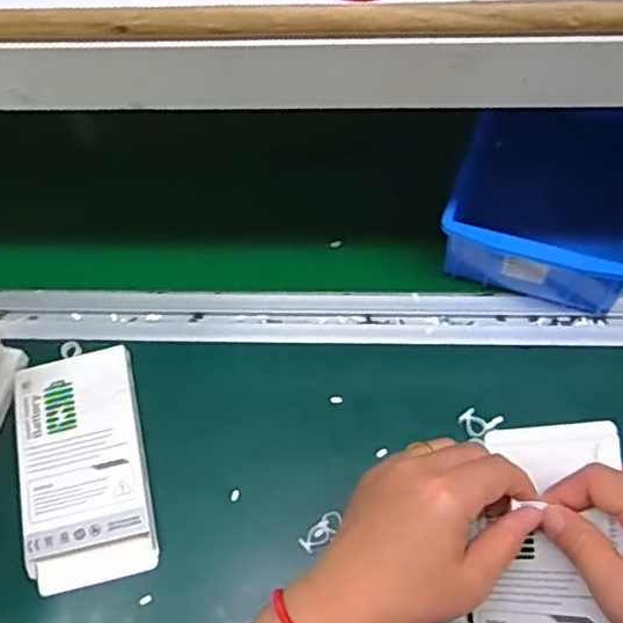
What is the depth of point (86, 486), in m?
0.454
